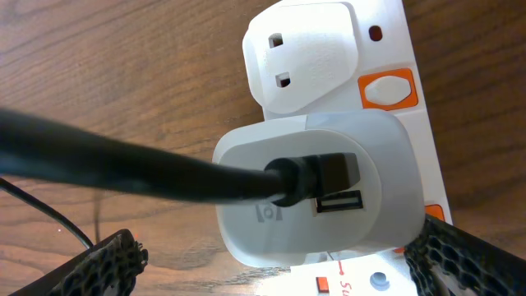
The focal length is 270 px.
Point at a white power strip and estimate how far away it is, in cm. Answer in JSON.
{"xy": [331, 62], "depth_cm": 10.6}
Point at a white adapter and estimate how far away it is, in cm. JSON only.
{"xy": [274, 237], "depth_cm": 8.4}
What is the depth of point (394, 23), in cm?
10.4
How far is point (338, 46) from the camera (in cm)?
10.5
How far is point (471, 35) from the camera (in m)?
0.11
